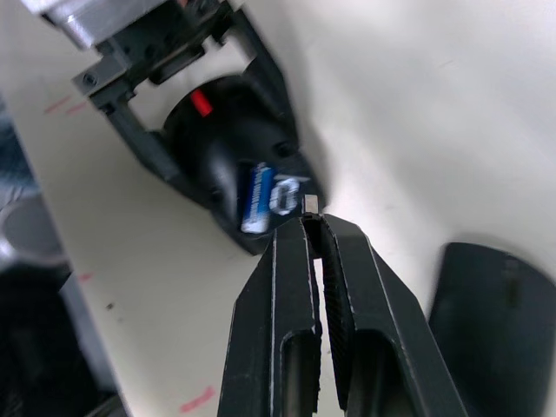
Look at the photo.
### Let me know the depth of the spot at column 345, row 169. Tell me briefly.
Its depth is about 7.6 inches.

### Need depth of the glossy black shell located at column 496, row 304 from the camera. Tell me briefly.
About 6.0 inches.

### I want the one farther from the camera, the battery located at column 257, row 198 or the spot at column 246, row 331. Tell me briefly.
Looks like the battery located at column 257, row 198.

